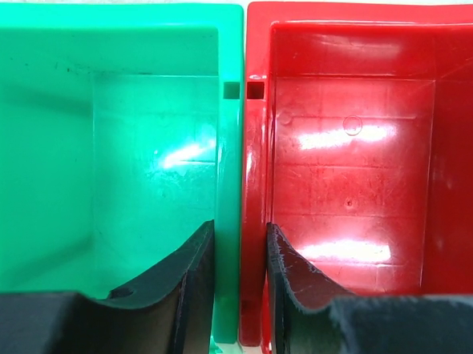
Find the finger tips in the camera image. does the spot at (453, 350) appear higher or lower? lower
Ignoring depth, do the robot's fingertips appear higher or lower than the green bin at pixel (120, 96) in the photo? lower
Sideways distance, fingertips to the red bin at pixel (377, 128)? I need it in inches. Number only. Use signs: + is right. +3.2
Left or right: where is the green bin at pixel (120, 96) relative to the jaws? left
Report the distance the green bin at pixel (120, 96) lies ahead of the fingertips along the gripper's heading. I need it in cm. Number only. 9.4
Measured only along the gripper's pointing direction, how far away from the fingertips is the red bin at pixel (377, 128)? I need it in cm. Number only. 6.9
